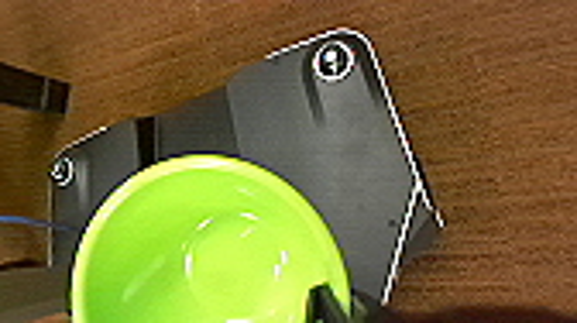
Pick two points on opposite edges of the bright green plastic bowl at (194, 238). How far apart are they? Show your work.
Real size ≈ 11.5 cm
Endpoints: (84, 238), (331, 238)
Apparent size = 331 - 84 = 247 px
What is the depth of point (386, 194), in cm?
37.7
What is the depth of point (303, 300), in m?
0.154
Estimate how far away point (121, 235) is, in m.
0.154
